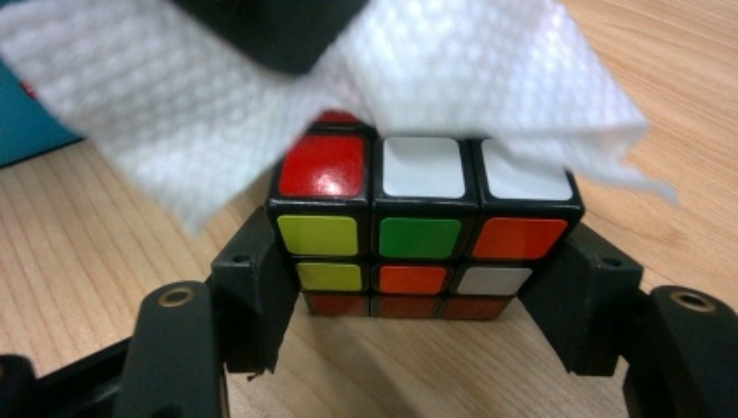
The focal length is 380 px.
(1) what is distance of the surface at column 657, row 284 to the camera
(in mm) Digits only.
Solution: 116
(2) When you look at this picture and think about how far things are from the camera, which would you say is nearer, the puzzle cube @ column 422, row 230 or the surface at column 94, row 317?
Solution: puzzle cube @ column 422, row 230
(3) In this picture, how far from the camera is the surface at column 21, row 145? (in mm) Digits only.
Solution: 138
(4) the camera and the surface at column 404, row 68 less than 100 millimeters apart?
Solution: yes
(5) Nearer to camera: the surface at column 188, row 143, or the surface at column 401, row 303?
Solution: surface at column 188, row 143
